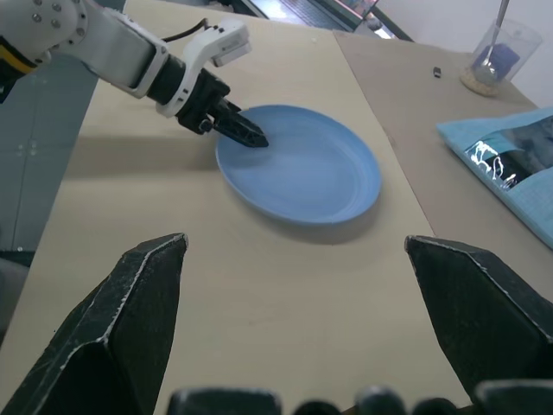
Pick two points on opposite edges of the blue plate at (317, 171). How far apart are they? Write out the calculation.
Physical span ≈ 18.7 cm
Endpoints: (222, 135), (377, 195)
Span in the image = √((377 − 222)² + (195 − 135)²) = 166 px
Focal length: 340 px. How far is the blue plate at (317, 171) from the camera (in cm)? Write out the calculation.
Depth = focal length × physical span ÷ span in the image = 340 × 18.7 ÷ 166 = 38.3 cm
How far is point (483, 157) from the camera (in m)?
0.449
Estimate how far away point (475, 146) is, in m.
0.457
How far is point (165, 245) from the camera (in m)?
0.086
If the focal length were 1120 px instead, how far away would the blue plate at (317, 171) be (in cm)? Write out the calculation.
Depth = focal length × physical span ÷ span in the image = 1120 × 18.7 ÷ 166 = 126.2 cm
